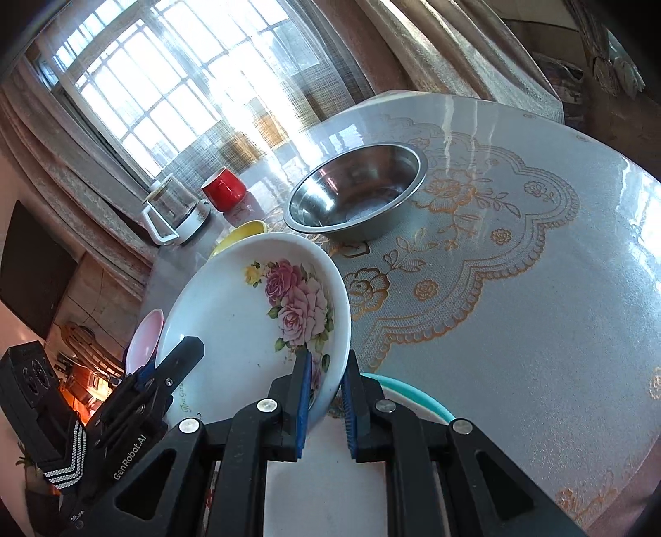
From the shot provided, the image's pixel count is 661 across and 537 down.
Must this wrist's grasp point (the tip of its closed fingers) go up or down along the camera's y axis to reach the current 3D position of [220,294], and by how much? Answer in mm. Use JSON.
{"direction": "up", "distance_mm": 31}

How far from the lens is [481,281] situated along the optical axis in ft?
0.60

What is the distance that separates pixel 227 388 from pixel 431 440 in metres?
0.13

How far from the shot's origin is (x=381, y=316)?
21.1 centimetres

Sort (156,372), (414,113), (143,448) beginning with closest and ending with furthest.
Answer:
(143,448), (156,372), (414,113)

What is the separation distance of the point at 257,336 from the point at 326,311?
0.06 metres

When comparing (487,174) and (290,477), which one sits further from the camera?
(487,174)

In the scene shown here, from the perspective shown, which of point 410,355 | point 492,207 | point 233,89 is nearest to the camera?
point 410,355

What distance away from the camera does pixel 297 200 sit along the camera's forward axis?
30.3cm

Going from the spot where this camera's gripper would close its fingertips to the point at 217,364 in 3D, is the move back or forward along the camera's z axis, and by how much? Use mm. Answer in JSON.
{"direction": "forward", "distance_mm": 31}

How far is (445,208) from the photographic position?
24.5 cm

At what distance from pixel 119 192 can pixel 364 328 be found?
109.8cm

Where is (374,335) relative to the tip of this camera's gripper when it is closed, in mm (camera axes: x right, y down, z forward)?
(40, 3, 75)

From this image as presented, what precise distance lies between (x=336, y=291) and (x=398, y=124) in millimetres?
490

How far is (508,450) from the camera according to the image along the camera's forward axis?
10.3 centimetres

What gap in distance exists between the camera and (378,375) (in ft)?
0.58

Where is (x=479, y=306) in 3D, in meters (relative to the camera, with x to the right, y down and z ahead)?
(0.121, 0.015, 0.172)

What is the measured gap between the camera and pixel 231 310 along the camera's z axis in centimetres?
17.3

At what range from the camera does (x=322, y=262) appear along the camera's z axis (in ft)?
0.43

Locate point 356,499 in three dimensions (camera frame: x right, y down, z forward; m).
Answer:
(0.020, 0.134, 0.118)

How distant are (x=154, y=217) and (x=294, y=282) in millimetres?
550

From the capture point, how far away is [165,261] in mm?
618

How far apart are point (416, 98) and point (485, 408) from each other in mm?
711

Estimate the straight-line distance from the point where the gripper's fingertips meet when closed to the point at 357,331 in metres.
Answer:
0.09

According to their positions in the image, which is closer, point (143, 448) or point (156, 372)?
point (143, 448)

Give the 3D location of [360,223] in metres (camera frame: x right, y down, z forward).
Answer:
(0.031, -0.055, 0.213)

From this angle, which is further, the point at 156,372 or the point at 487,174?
the point at 487,174
